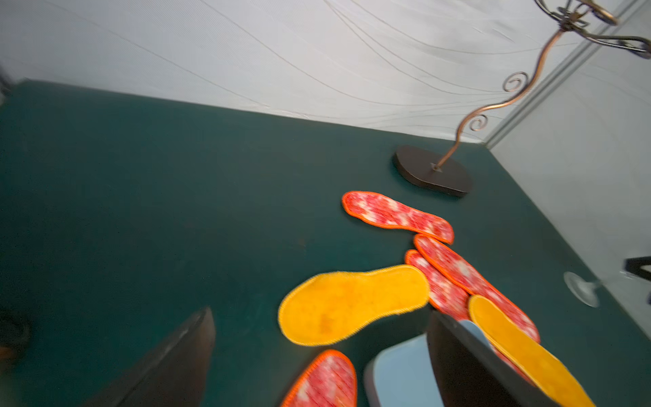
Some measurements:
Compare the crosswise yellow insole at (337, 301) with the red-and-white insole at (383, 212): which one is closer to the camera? crosswise yellow insole
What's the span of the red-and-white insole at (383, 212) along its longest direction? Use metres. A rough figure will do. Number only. 0.24
